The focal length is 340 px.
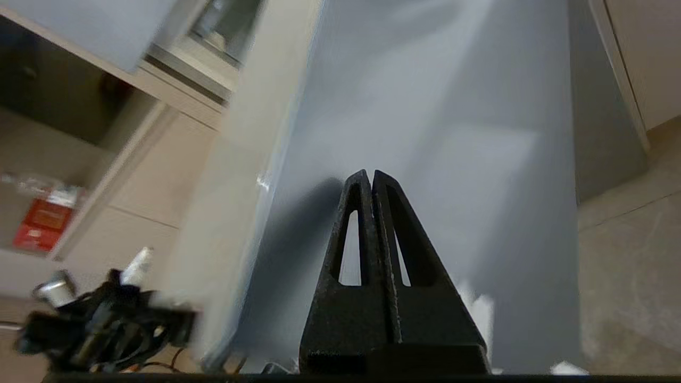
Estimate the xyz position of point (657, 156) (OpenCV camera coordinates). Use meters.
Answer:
(0.907, -0.108, 0.975)

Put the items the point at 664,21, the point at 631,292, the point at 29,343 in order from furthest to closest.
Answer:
1. the point at 631,292
2. the point at 664,21
3. the point at 29,343

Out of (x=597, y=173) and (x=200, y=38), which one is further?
(x=597, y=173)

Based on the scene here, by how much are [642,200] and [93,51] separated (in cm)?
134.8

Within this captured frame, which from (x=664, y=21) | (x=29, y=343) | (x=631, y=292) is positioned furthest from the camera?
(x=631, y=292)

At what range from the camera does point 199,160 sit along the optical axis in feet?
2.788

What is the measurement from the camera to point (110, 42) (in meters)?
0.524

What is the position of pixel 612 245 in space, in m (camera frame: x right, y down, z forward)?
(0.776, 0.150, 0.973)

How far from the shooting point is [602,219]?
101.7cm

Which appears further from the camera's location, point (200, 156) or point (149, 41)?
point (200, 156)

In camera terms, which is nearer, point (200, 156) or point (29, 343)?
point (29, 343)

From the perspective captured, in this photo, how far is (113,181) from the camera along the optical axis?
0.895 m

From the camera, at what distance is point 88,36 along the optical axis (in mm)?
511

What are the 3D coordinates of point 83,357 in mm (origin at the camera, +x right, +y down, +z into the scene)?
(-371, 234, 484)

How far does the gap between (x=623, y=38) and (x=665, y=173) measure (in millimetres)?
555

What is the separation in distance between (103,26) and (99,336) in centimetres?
45.6

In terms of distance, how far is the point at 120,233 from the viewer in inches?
41.74

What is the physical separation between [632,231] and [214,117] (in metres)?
1.154

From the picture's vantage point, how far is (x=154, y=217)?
1.013 metres

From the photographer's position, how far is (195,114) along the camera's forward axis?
2.416 ft

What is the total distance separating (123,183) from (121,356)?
1.806ft

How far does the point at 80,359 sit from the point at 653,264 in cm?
127.0

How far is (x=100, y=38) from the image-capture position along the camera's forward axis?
1.695ft
